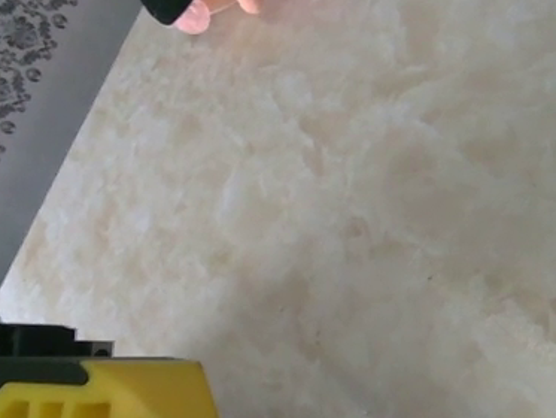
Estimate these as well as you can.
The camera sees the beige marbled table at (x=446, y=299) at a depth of 310 mm.
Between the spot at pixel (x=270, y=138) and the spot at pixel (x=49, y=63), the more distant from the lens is the spot at pixel (x=49, y=63).
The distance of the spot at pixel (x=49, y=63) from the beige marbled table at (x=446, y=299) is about 498 mm.
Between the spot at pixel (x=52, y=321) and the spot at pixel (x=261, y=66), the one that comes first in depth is the spot at pixel (x=261, y=66).
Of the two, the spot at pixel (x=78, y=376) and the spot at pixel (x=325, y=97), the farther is the spot at pixel (x=325, y=97).
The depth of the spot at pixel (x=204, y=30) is 535 mm.
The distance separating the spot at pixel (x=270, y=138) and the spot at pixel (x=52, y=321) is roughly 278 mm.
